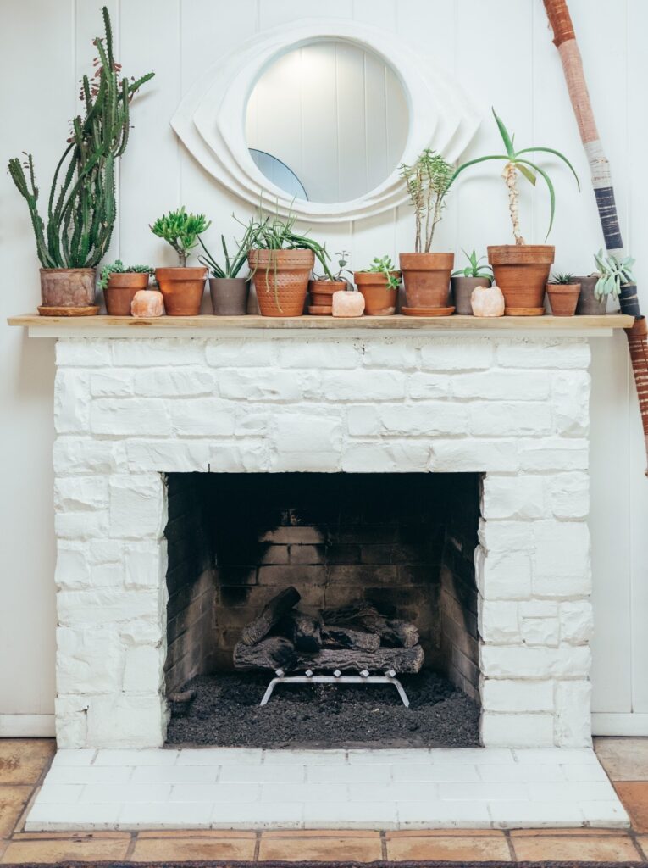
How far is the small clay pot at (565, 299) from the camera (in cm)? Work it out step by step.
Opposite edges: (546, 293), (580, 293)
Actual size ≈ 8.7 cm
Size in pixels = 580 - 546 = 34 px
Focal length ≈ 1000 px
Distance from the camera = focal length × actual size / size in pixels = 1000 × 8.7 / 34 = 255.9 cm
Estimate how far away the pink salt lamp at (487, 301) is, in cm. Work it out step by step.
Opposite edges: (470, 301), (504, 301)
Actual size ≈ 8.8 cm
Size in pixels = 504 - 470 = 34 px
Distance from the camera = focal length × actual size / size in pixels = 1000 × 8.8 / 34 = 258.8 cm
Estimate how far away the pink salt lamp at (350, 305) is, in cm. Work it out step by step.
Opposite edges: (331, 304), (365, 304)
Actual size ≈ 8.5 cm
Size in pixels = 365 - 331 = 34 px
Distance from the camera = focal length × actual size / size in pixels = 1000 × 8.5 / 34 = 250.0 cm
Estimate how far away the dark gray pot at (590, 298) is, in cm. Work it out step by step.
Opposite edges: (591, 274), (591, 316)
Actual size ≈ 10.8 cm
Size in pixels = 316 - 274 = 42 px
Distance from the camera = focal length × actual size / size in pixels = 1000 × 10.8 / 42 = 257.1 cm
